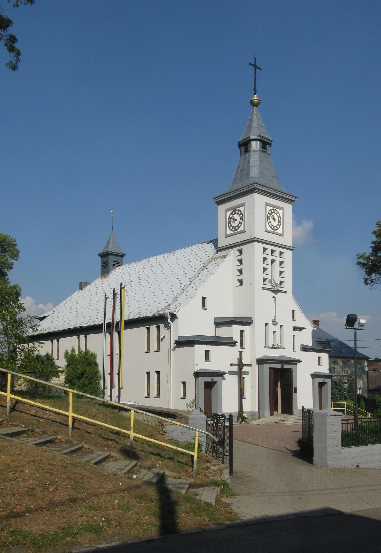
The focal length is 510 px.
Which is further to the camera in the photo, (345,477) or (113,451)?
(345,477)

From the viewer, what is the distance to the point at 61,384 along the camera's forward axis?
34000 millimetres

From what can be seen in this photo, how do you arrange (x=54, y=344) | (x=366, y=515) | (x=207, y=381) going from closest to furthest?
(x=366, y=515) < (x=207, y=381) < (x=54, y=344)

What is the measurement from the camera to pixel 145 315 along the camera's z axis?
30.1 m

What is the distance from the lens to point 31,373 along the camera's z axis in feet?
56.5

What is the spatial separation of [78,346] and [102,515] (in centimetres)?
3041

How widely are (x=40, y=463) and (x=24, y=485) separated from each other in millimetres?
1034

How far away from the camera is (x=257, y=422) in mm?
28078

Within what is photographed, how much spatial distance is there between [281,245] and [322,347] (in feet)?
31.4

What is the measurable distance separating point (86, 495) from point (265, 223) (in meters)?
25.1

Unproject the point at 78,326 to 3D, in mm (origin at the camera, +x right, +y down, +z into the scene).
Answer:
(-8211, 3640, 37062)

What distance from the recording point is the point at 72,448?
1048 centimetres

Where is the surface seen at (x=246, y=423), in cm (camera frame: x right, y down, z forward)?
(308, 812, 2802)

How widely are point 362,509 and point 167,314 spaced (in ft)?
61.4

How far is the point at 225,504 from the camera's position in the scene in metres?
9.88

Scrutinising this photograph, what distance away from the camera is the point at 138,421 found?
15.2 metres

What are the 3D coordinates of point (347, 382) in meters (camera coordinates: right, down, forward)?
(13.51, 9.12, 43.66)

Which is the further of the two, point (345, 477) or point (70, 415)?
point (345, 477)

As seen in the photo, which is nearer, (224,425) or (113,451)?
(113,451)

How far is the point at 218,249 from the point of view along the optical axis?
33.3 m

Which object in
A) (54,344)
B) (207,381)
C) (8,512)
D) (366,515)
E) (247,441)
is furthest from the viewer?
(54,344)

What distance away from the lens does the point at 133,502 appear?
8.45 metres

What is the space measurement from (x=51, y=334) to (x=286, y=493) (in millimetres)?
31728
